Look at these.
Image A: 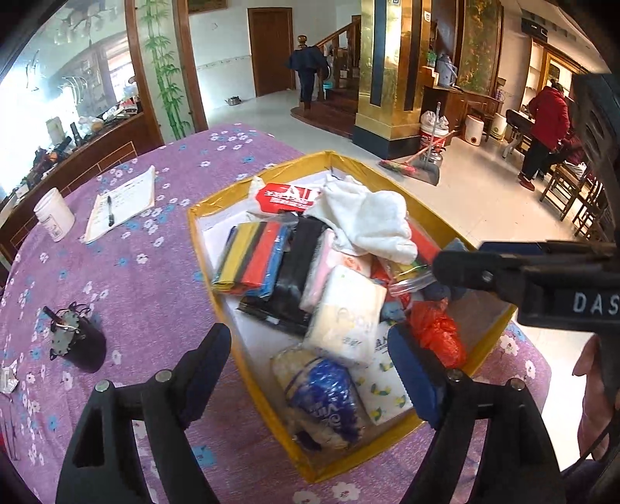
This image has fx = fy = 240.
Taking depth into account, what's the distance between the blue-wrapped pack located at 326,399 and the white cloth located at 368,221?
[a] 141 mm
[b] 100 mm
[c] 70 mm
[a] 141 mm
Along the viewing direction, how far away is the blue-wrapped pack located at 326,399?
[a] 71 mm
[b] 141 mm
[b] 141 mm
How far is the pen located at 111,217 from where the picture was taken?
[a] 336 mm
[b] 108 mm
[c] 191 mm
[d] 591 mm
[a] 336 mm
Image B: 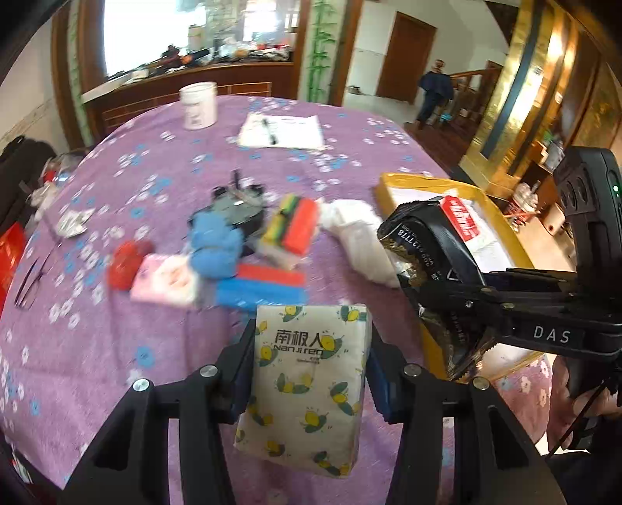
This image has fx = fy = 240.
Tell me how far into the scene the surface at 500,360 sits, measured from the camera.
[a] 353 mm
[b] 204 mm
[b] 204 mm
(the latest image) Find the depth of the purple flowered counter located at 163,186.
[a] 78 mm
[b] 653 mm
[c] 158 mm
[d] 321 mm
[d] 321 mm
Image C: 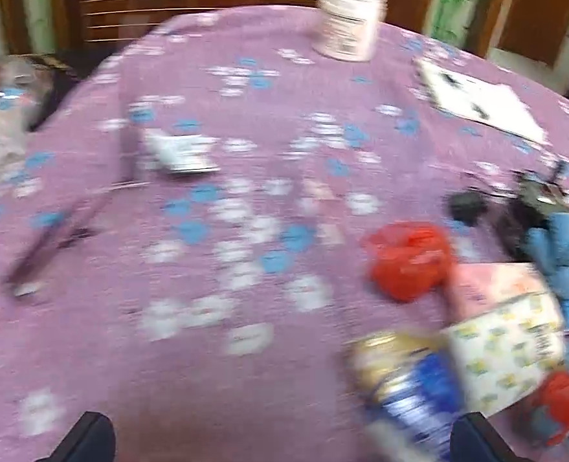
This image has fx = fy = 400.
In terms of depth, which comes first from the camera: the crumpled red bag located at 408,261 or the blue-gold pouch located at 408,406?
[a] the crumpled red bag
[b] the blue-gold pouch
[b] the blue-gold pouch
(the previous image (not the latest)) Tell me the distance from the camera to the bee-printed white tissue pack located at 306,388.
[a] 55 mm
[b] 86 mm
[b] 86 mm
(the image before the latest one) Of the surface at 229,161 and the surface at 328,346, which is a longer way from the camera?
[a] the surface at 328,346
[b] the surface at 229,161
[b] the surface at 229,161
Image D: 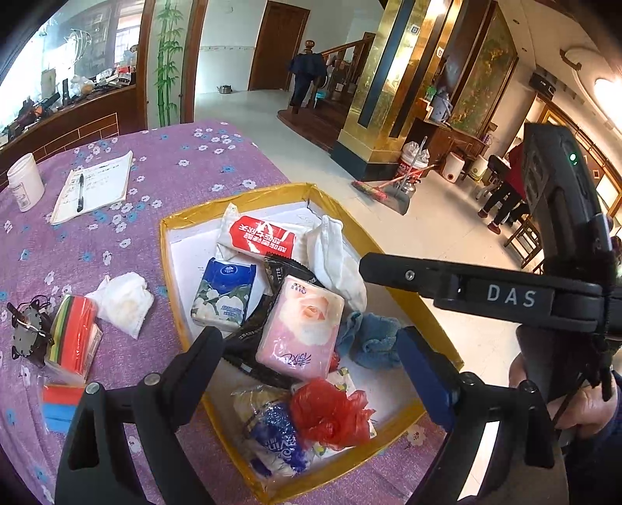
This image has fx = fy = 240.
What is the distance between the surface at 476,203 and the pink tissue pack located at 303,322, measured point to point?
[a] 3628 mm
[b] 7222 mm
[a] 3628 mm
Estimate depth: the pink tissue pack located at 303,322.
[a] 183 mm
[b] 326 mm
[a] 183 mm
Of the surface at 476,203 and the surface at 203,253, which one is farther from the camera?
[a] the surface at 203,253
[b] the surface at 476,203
[b] the surface at 476,203
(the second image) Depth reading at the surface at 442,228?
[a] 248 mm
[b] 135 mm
[b] 135 mm
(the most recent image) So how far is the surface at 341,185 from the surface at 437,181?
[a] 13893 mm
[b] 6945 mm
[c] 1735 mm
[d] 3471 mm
[c] 1735 mm
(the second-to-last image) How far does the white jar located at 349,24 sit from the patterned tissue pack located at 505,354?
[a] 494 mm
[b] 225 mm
[a] 494 mm
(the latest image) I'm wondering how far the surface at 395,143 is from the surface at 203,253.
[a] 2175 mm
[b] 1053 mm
[a] 2175 mm
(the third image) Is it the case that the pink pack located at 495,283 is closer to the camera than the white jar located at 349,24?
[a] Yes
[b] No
[a] Yes
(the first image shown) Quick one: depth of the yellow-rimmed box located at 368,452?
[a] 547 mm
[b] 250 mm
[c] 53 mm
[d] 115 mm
[d] 115 mm
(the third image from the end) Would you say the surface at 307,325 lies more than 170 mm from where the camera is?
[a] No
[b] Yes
[a] No
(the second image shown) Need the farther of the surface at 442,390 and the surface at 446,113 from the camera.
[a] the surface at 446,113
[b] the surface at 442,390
[a] the surface at 446,113
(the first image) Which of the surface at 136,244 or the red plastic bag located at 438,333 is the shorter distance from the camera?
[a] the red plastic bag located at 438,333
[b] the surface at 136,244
[a] the red plastic bag located at 438,333
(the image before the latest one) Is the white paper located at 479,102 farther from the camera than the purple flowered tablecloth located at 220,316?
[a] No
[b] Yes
[b] Yes
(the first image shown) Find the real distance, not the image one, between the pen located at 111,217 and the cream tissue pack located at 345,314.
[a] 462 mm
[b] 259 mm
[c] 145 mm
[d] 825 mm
[a] 462 mm
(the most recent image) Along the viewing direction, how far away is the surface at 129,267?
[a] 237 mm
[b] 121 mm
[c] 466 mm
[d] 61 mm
[a] 237 mm
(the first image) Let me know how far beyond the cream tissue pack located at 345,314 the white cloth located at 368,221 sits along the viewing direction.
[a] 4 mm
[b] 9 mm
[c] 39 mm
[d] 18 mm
[c] 39 mm
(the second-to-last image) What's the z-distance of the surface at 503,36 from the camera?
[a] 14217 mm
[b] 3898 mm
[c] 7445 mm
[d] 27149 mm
[b] 3898 mm
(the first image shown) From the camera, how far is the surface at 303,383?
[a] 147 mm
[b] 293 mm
[a] 147 mm
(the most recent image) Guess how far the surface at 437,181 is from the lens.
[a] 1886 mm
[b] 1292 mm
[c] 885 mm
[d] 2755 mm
[d] 2755 mm
